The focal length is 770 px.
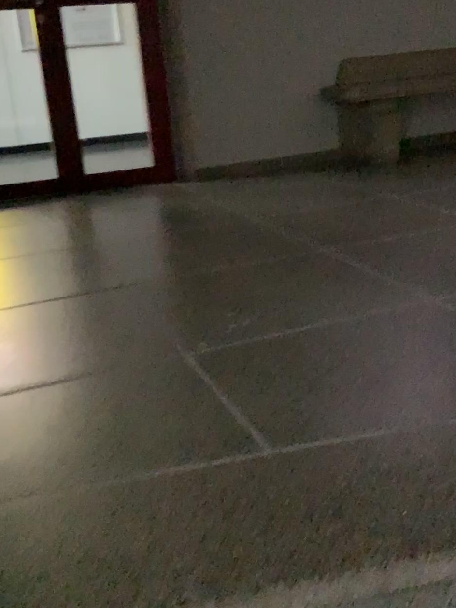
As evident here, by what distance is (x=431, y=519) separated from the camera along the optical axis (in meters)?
1.19

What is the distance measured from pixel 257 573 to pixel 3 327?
1.36 m

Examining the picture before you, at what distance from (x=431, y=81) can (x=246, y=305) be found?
9.12 ft

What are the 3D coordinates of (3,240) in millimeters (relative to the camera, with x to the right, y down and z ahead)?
(-949, -270, 3317)

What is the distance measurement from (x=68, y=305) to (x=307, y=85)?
9.29 feet

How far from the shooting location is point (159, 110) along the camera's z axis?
4.43m

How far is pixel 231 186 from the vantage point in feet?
13.8

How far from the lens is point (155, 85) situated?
4369 millimetres

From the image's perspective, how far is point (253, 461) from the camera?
4.58 feet

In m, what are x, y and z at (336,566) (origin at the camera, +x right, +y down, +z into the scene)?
(0.16, 0.37, 1.12)

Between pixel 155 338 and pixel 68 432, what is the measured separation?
0.50 metres

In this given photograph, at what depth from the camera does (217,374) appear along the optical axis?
5.85ft

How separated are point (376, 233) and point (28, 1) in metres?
2.44

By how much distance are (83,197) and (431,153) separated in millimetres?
2101

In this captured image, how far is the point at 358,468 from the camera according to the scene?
4.41ft

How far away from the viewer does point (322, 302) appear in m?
2.19

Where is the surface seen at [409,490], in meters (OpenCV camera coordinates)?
(0.30, 0.30, 1.27)

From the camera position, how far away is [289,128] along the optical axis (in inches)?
185
